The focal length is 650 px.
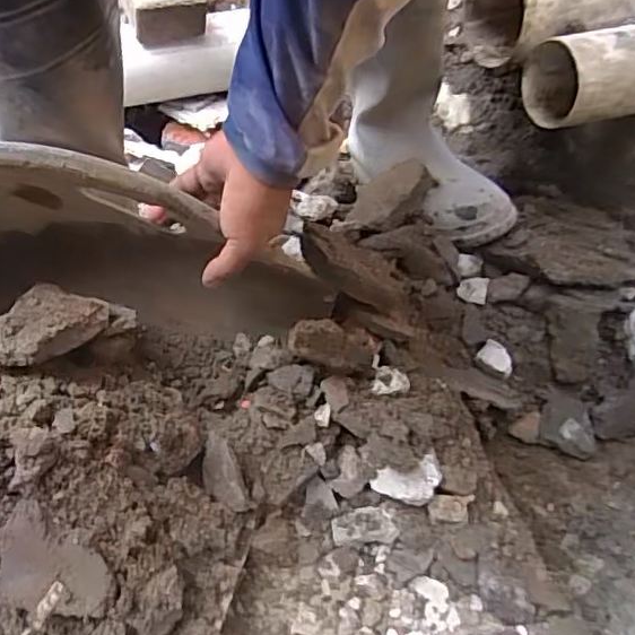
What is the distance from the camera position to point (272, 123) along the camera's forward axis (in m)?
0.414

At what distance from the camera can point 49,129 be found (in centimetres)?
51.1

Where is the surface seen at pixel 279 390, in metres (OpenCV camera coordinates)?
(-0.035, 0.061, 0.537)

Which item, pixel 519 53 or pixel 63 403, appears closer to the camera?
pixel 63 403

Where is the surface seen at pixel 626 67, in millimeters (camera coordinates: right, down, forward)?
(289, -242, 696)

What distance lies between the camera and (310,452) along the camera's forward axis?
52.6 centimetres

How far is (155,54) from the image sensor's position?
956mm

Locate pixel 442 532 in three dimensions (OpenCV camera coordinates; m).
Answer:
(0.095, 0.175, 0.547)

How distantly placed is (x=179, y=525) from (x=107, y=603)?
7.7 cm

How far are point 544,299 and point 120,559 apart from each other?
21.92 inches

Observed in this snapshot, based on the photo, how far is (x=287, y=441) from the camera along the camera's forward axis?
524 millimetres

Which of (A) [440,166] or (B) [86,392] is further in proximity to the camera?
(A) [440,166]

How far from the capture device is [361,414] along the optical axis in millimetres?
555

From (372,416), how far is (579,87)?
39.4 centimetres

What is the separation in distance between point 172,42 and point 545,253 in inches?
23.39

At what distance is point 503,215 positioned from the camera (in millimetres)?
767

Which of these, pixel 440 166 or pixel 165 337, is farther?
pixel 440 166

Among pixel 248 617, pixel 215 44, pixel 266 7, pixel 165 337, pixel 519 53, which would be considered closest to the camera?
pixel 266 7

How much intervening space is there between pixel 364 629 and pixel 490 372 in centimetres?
34.5

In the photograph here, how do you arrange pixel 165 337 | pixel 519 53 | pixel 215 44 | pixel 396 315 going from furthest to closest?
pixel 215 44, pixel 519 53, pixel 396 315, pixel 165 337

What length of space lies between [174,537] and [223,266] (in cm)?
20.6

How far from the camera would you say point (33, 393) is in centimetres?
43.0

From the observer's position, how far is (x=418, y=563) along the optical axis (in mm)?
530
